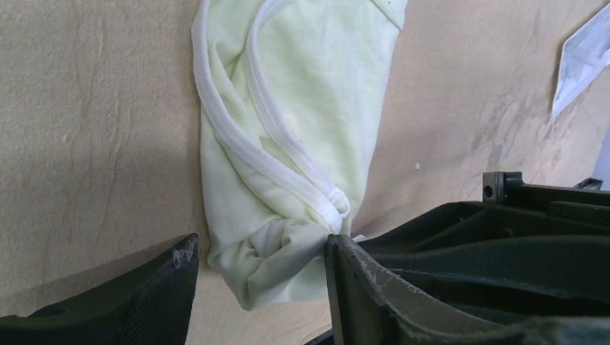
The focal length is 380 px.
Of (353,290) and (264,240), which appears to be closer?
(353,290)

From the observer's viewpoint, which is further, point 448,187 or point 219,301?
point 448,187

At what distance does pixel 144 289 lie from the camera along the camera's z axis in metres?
0.087

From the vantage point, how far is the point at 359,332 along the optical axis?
0.339ft

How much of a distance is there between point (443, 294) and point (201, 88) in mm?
125

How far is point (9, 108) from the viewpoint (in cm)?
9.7

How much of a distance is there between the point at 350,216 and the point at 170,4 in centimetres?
11.8

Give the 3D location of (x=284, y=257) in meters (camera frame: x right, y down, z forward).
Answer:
(-0.008, 0.032, 0.141)

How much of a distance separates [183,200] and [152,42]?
0.057 metres

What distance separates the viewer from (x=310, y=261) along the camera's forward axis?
0.485ft

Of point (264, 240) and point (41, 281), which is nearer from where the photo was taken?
point (41, 281)

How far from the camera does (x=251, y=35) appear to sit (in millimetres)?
134

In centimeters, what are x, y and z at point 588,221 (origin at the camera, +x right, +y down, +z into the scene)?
(10.5, 1.8, 14.2)

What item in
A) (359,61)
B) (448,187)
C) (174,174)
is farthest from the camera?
(448,187)

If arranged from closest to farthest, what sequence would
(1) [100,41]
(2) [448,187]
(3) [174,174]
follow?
(1) [100,41], (3) [174,174], (2) [448,187]

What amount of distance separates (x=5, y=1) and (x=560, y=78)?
1.404 ft

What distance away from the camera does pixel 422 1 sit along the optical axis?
20.4cm

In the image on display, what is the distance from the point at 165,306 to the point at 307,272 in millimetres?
66

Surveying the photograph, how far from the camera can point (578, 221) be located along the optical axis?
14.4 centimetres

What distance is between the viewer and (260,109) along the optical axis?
0.465 ft

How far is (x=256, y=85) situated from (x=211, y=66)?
0.018m

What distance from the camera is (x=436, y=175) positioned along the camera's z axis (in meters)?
0.269

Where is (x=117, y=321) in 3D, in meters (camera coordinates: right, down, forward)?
(-0.037, 0.029, 0.071)
